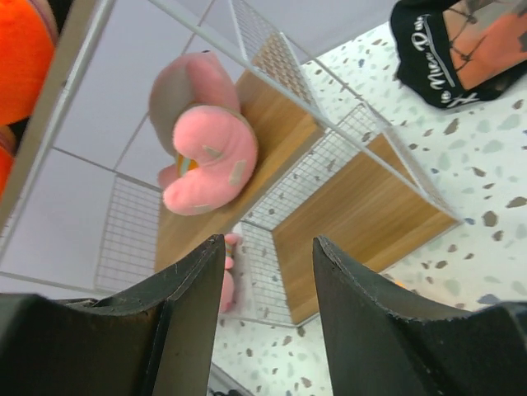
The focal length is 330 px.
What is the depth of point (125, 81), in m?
0.67
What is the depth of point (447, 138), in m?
0.43
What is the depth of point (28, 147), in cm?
21.2
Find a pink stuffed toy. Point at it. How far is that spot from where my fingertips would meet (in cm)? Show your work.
Where the fingertips would meet: at (266, 242), depth ~ 14.9 cm
Pink stuffed toy: at (200, 125), depth ~ 22.6 cm
Forward = object depth - fingertip depth = 22.6 - 14.9 = 7.7 cm
Right of the fingertips ~ -4.7 cm
Down from the fingertips ~ -7.2 cm
Distance = sqrt(forward**2 + right**2 + down**2) = sqrt(7.7**2 + (-4.7)**2 + (-7.2)**2) = 11.5 cm
